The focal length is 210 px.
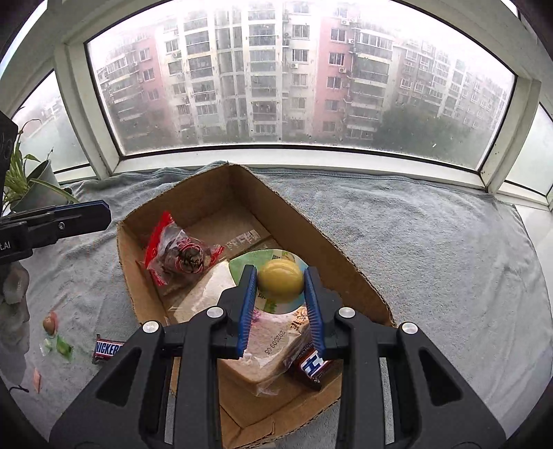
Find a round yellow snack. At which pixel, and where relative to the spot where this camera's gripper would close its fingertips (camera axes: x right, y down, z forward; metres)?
(280, 280), offset (0.000, -0.005, -0.025)

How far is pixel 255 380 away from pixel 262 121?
34.0 cm

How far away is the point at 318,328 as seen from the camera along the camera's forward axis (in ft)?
0.239

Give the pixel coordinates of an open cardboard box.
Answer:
[311,221]

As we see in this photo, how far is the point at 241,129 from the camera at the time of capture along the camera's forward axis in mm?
333

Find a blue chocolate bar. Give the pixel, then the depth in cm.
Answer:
(312, 366), 13.7 cm

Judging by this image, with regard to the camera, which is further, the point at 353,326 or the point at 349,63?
the point at 349,63

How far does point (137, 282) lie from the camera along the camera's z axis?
0.169 m

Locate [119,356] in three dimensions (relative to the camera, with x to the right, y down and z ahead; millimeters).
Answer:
(-52, 46, 44)

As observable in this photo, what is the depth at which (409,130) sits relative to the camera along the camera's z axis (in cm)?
30.3

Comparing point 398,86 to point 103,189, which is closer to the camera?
point 398,86

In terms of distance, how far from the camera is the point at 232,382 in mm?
146

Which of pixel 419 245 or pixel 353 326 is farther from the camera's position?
pixel 419 245

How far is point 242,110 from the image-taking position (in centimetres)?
30.6

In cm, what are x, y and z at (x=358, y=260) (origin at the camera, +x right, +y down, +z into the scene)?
(9.5, 4.9, 23.4)

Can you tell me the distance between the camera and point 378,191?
1.022 feet

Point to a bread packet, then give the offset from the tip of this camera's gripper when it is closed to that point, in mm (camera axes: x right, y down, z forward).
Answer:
(207,294), offset (-62, 30, 41)

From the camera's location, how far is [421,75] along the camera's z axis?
0.222 m

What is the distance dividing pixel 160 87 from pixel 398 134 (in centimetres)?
41.7

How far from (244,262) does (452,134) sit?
1.446 feet

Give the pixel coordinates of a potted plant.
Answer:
[34,187]

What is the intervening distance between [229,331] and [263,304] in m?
0.046
